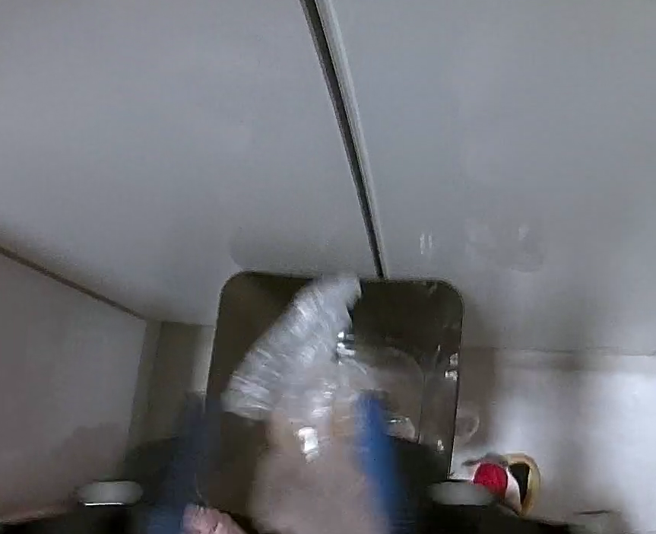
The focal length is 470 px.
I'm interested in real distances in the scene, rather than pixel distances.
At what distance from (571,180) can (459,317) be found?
15.1 centimetres

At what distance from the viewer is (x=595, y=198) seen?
0.189m

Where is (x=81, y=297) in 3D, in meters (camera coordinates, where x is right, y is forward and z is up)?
(-0.298, 0.512, -0.034)

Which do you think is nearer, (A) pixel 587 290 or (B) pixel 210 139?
(B) pixel 210 139

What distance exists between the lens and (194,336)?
66.9 centimetres

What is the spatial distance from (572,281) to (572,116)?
0.190 meters

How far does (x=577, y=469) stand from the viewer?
515 mm

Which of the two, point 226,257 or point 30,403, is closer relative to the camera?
point 226,257

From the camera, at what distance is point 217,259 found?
0.353 metres

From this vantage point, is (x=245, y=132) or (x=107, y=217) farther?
(x=107, y=217)

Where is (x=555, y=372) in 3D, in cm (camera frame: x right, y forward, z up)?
(30.2, 55.4, -13.2)

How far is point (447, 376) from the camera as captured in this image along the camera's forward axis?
0.300 m

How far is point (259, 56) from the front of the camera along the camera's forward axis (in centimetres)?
13.6

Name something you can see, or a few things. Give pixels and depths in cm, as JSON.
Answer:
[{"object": "bin", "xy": [438, 317], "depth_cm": 31.5}, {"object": "red-trimmed slipper", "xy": [502, 477], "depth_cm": 53.0}]

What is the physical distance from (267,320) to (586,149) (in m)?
0.246

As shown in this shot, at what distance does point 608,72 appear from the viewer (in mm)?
115

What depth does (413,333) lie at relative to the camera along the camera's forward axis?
0.314 m
